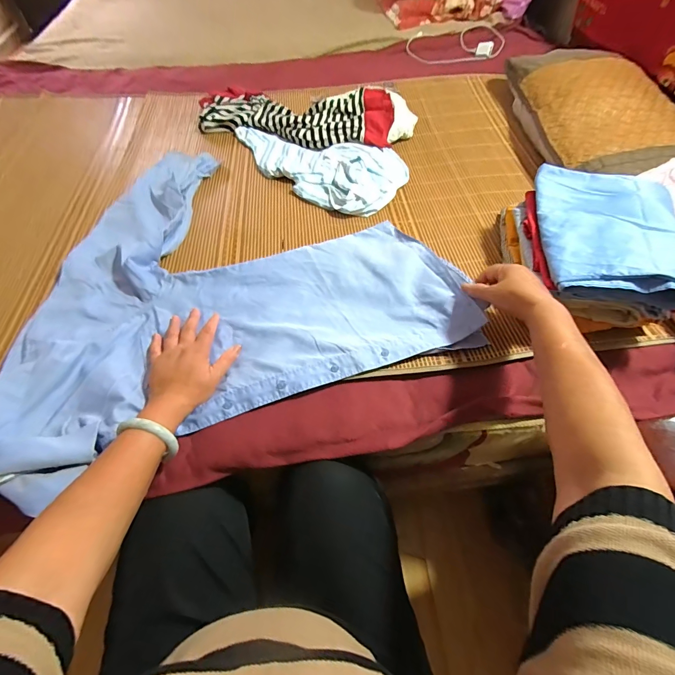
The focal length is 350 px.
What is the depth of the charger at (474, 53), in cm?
121.8
